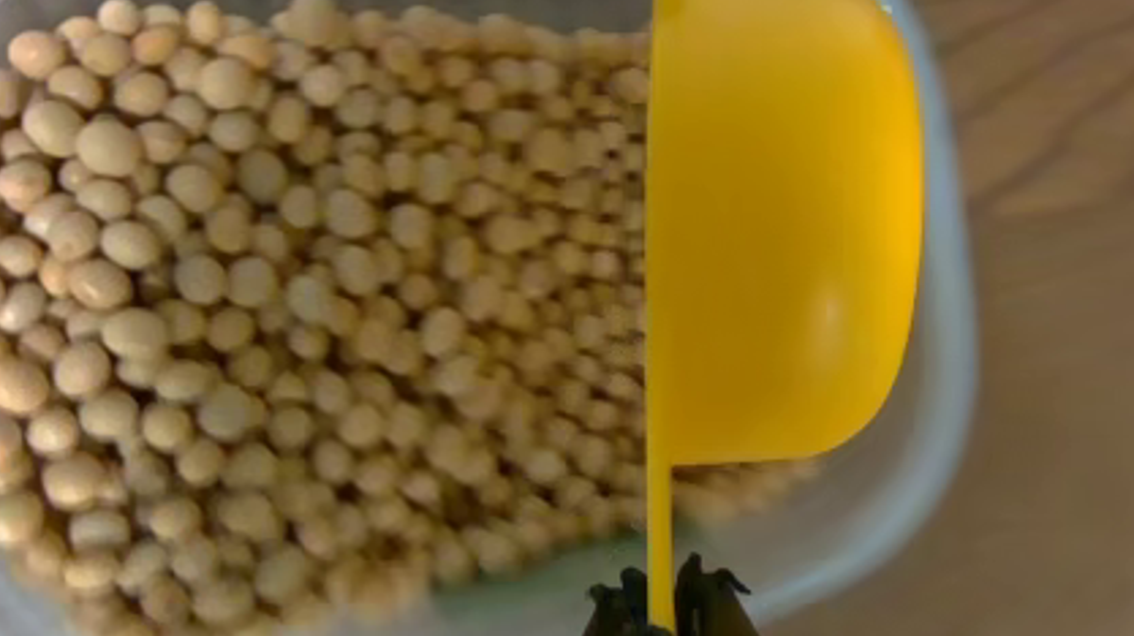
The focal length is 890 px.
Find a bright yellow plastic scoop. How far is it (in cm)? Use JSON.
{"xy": [781, 110], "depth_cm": 9.3}
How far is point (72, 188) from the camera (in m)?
0.12
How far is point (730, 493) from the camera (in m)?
0.16
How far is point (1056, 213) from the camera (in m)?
0.27
